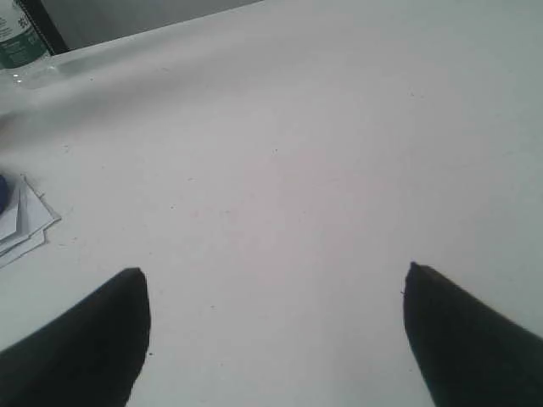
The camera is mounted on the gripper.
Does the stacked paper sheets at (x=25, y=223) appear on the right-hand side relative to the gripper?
No

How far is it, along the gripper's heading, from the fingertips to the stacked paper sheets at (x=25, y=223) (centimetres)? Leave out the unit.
24

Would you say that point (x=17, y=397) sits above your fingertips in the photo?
No

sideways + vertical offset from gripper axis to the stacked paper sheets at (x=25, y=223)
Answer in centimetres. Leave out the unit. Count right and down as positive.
(-22, 9)

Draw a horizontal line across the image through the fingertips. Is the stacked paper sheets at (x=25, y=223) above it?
Yes

